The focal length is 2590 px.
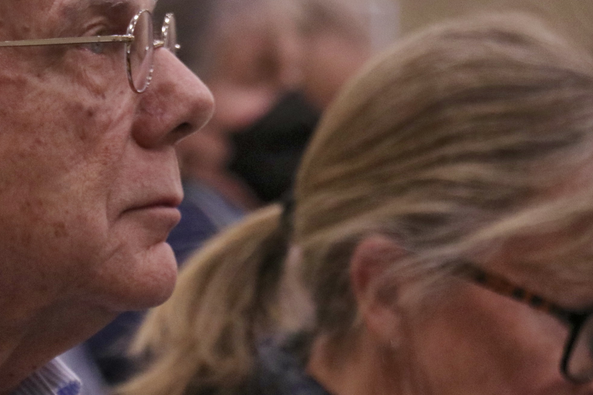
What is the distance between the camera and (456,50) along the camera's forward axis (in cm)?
354

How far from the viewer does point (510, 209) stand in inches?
135

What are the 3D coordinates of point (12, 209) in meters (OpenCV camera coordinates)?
(-0.24, 0.01, 2.17)

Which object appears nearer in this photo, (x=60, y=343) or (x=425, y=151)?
(x=60, y=343)

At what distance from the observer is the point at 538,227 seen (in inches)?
133

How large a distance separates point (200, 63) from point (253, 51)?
3.37 feet

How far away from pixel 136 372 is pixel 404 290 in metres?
1.85

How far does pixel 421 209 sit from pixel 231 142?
11.9 feet

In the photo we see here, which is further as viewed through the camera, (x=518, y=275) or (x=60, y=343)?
(x=518, y=275)

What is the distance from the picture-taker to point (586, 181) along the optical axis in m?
3.41

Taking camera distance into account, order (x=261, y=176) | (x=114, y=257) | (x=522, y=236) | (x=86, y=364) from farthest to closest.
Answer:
(x=261, y=176), (x=86, y=364), (x=522, y=236), (x=114, y=257)

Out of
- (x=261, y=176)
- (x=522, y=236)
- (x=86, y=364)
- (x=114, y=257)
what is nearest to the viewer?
(x=114, y=257)

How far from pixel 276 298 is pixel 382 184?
41 centimetres

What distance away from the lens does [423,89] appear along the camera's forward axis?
350 centimetres

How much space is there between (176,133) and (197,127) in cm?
3

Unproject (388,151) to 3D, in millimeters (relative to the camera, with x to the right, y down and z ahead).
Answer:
(124, -62, 3517)

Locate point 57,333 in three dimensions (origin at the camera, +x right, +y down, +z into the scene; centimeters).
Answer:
(-21, 12, 232)

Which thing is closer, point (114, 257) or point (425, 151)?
point (114, 257)

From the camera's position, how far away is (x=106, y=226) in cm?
224

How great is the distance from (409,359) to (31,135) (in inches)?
54.4

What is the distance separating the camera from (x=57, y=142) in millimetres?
2197

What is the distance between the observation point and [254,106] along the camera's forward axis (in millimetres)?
7207

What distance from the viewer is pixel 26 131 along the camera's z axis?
218 centimetres
